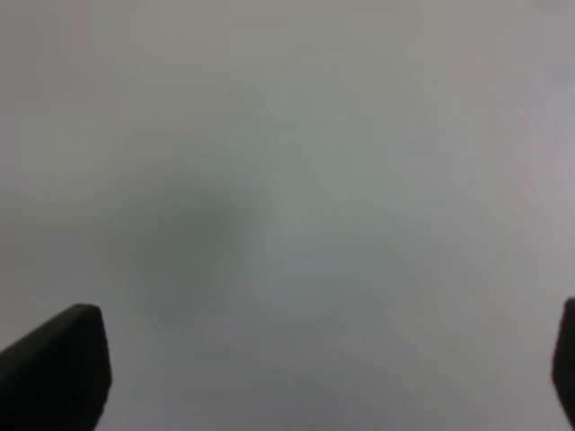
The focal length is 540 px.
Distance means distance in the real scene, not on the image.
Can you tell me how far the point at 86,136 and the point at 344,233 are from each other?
0.345 ft

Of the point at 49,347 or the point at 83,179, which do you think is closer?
the point at 49,347

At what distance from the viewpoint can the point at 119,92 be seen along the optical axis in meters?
0.21

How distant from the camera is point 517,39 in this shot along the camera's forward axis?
20.5 centimetres

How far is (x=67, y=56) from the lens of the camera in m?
0.21

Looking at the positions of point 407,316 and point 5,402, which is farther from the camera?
point 407,316

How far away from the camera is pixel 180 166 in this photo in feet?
0.68

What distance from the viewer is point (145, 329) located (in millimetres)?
215

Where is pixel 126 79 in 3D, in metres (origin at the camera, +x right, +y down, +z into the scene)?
(-0.063, -0.052, 0.207)

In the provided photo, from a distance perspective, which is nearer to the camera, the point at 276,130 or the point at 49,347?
the point at 49,347

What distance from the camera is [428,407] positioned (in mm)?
212

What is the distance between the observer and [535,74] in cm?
20.7

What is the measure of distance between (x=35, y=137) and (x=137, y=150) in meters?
0.04

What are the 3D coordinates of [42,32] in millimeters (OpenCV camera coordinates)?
(-95, -70, 208)

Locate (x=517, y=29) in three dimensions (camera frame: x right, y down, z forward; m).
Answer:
(0.084, -0.070, 0.205)

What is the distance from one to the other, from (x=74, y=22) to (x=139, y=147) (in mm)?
53

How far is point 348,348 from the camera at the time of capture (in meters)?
0.21

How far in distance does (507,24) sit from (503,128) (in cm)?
3.9

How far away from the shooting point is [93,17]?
0.680 feet

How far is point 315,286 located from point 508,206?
7.9 centimetres

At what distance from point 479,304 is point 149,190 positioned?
134 millimetres
